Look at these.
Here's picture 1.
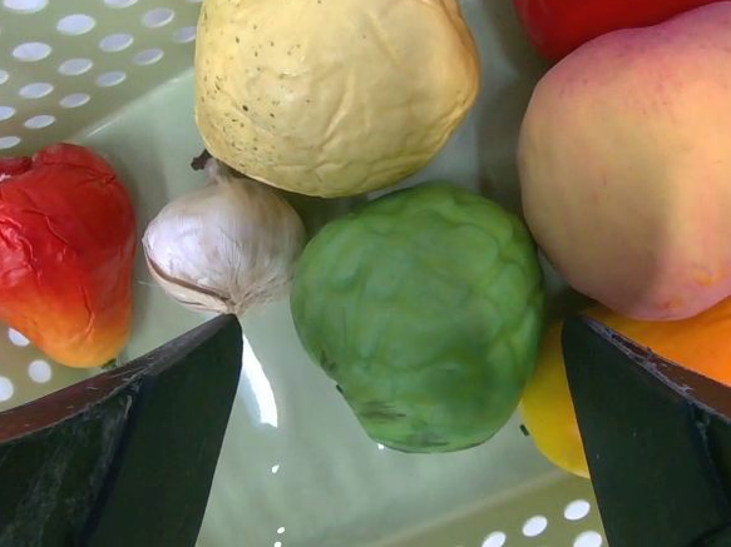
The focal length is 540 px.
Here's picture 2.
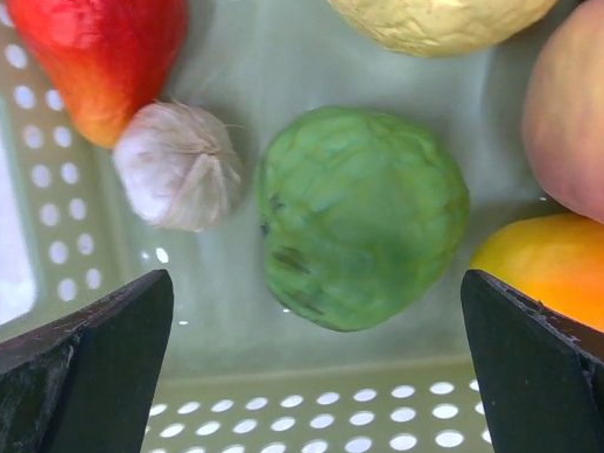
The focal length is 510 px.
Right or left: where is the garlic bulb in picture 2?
Left.
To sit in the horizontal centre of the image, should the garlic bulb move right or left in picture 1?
Right.
